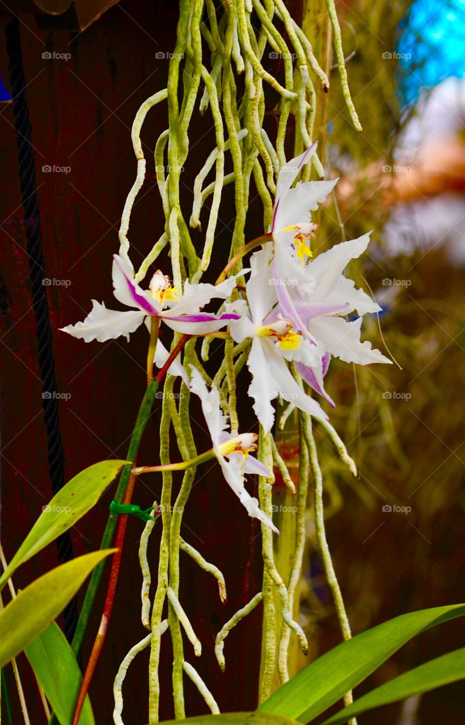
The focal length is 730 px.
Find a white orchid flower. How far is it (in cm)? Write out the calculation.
Location: (294, 227)
Edge pixels: (285, 316), (309, 146)
Size in pixels = √((309 - 285)² + (316 - 146)²) = 172 px
Physical size ≈ 6.6 cm
Distance from the camera = focal length · physical size / size in pixels = 730 · 6.6 / 172 = 28.0 cm
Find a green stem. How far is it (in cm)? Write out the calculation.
Location: (114, 517)
Edge pixels: (75, 652), (153, 378)
Size in pixels = √((153 - 75)² + (652 - 378)²) = 285 px
Physical size ≈ 10.4 cm
Distance from the camera = focal length · physical size / size in pixels = 730 · 10.4 / 285 = 26.6 cm
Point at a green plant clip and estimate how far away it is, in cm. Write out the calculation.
Location: (132, 510)
Edge pixels: (109, 504), (155, 519)
Size in pixels = √((155 - 109)² + (519 - 504)²) = 48 px
Physical size ≈ 1.7 cm
Distance from the camera = focal length · physical size / size in pixels = 730 · 1.7 / 48 = 25.9 cm
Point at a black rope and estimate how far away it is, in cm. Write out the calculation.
Location: (41, 295)
Edge pixels: (15, 22), (71, 639)
Size in pixels = √((71 - 15)² + (639 - 22)²) = 620 px
Physical size ≈ 27.3 cm
Distance from the camera = focal length · physical size / size in pixels = 730 · 27.3 / 620 = 32.1 cm
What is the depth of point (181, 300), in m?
0.26
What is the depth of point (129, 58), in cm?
37.9
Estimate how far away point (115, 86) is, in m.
0.38
